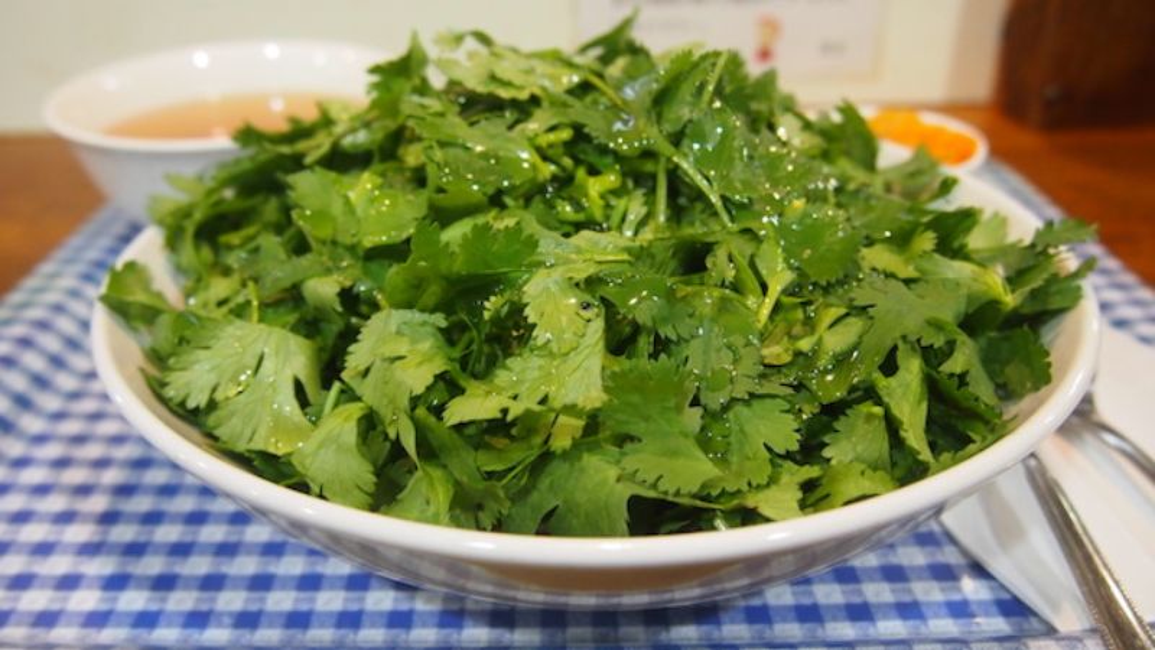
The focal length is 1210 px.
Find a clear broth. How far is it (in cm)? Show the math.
Location: (221, 116)
Opposite edges: (106, 130), (351, 101)
Size in the image = √((351 - 106)² + (130 - 101)²) = 247 px
Actual size ≈ 10.6 cm
Depth = focal length × actual size / size in the image = 1210 × 10.6 / 247 = 51.9 cm
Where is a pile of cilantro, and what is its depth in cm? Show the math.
Location: (594, 296)
Opposite edges: (110, 282), (1063, 311)
Size in the image = √((1063 - 110)² + (311 - 282)²) = 953 px
Actual size ≈ 20.7 cm
Depth = focal length × actual size / size in the image = 1210 × 20.7 / 953 = 26.3 cm
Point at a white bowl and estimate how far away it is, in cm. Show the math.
Location: (596, 559)
Opposite edges: (171, 458), (1073, 408)
Size in the image = √((1073 - 171)² + (458 - 408)²) = 903 px
Actual size ≈ 17.2 cm
Depth = focal length × actual size / size in the image = 1210 × 17.2 / 903 = 23.0 cm
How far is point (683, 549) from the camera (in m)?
0.217
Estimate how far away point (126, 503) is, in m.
0.315
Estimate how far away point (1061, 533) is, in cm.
27.6
